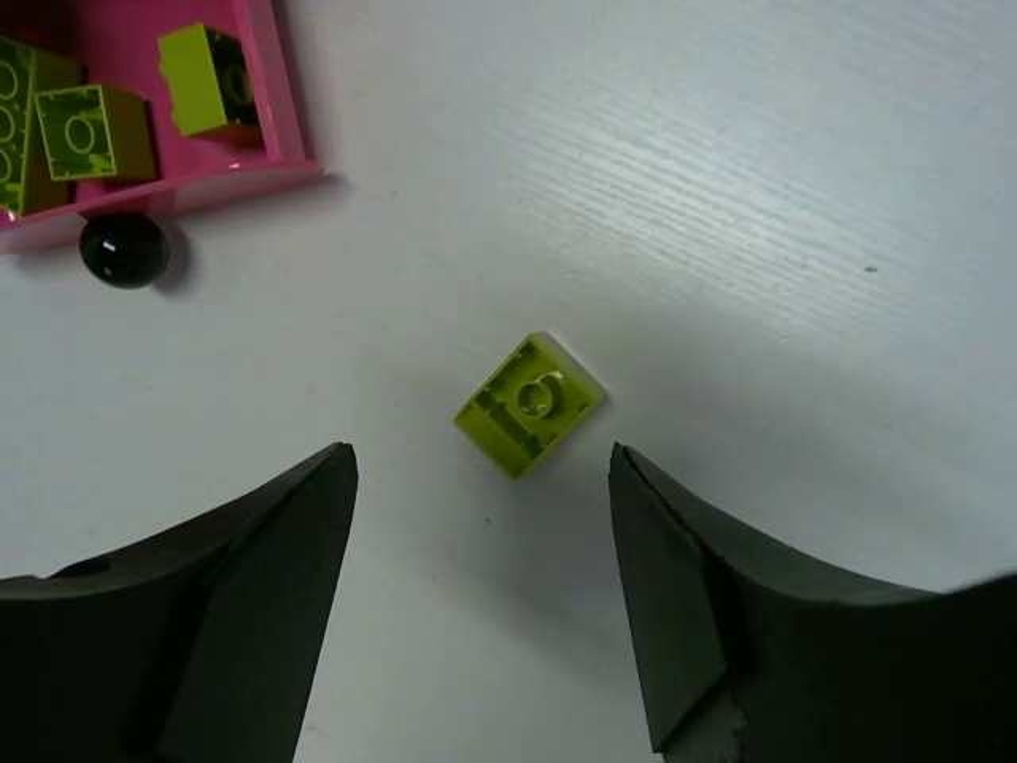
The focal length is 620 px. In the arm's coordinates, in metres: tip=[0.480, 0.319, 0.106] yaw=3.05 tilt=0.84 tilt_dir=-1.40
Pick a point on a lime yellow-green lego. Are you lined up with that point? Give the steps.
Lime yellow-green lego: pixel (537, 396)
Spot straight below the gripper: (542, 425)
Gap right in the image ≈ -0.002 m
Gap up in the image ≈ 0.010 m
Image right, in the arm's axes = (cos(yaw), sin(yaw)) = (cos(3.05), sin(3.05)) = (-0.996, 0.091)
Image up, in the arm's axes = (-sin(yaw), cos(yaw)) = (-0.091, -0.996)
Move = gap right * image right + gap up * image up = -0.002 * (-0.996, 0.091) + 0.010 * (-0.091, -0.996) = (0.001, -0.010) m
Target = tip + move = (0.480, 0.319) + (0.001, -0.010) = (0.481, 0.309) m
Distance to move = sqrt(0.001^2 + (-0.010)^2) = 0.010 m
Lined up (within 0.02 m)? 0.010 < 0.02, so yes
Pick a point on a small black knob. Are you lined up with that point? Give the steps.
Small black knob: pixel (124, 250)
Spot straight below the gripper: (542, 425)
Gap right in the image ≈ -0.161 m
Gap up in the image ≈ 0.062 m
Image right, in the arm's axes = (cos(yaw), sin(yaw)) = (cos(3.05), sin(3.05)) = (-0.996, 0.091)
Image up, in the arm's axes = (-sin(yaw), cos(yaw)) = (-0.091, -0.996)
Move = gap right * image right + gap up * image up = -0.161 * (-0.996, 0.091) + 0.062 * (-0.091, -0.996) = (0.155, -0.076) m
Target = tip + move = (0.480, 0.319) + (0.155, -0.076) = (0.635, 0.243) m
Distance to move = sqrt(0.155^2 + (-0.076)^2) = 0.173 m
Lined up (within 0.02 m)? 0.173 >= 0.02, so no
